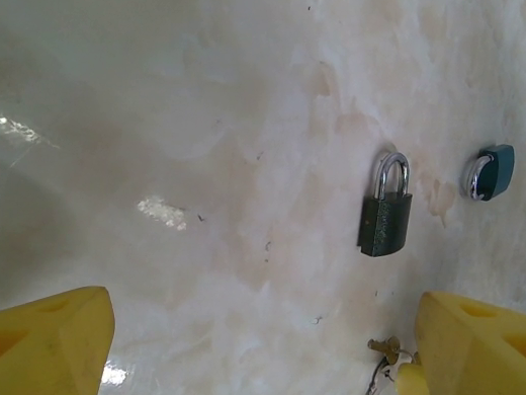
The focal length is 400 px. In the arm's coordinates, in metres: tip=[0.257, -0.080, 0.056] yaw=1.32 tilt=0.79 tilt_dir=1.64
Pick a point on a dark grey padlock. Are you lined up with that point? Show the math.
Dark grey padlock: at (385, 211)
Going straight down, the gripper lands at: (166, 249)
Offset right in the image ~ 0.110 m
Offset up in the image ~ -0.010 m (as if seen from straight overhead; perspective puts the point's pixel above the landing spot)
Image right, in the arm's axes = (cos(yaw), sin(yaw)) = (cos(1.32), sin(1.32)) = (0.248, 0.969)
Image up, in the arm's axes = (-sin(yaw), cos(yaw)) = (-0.969, 0.248)
Move = offset right * image right + offset up * image up = 0.110 * (0.248, 0.969) + (-0.010) * (-0.969, 0.248) = (0.037, 0.104) m
New position = tip + move = (0.257, -0.080) + (0.037, 0.104) = (0.294, 0.024) m
Distance to move = sqrt(0.037**2 + 0.104**2) = 0.110 m
Lined up (within 0.02 m)? 0.110 >= 0.02, so no
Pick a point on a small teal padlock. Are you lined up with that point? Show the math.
Small teal padlock: at (489, 171)
Going straight down, the gripper lands at: (166, 249)
Offset right in the image ~ 0.248 m
Offset up in the image ~ -0.013 m (as if seen from straight overhead; perspective puts the point's pixel above the landing spot)
Image right, in the arm's axes = (cos(yaw), sin(yaw)) = (cos(1.32), sin(1.32)) = (0.248, 0.969)
Image up, in the arm's axes = (-sin(yaw), cos(yaw)) = (-0.969, 0.248)
Move = offset right * image right + offset up * image up = 0.248 * (0.248, 0.969) + (-0.013) * (-0.969, 0.248) = (0.074, 0.237) m
New position = tip + move = (0.257, -0.080) + (0.074, 0.237) = (0.331, 0.157) m
Distance to move = sqrt(0.074**2 + 0.237**2) = 0.248 m
Lined up (within 0.02 m)? 0.248 >= 0.02, so no
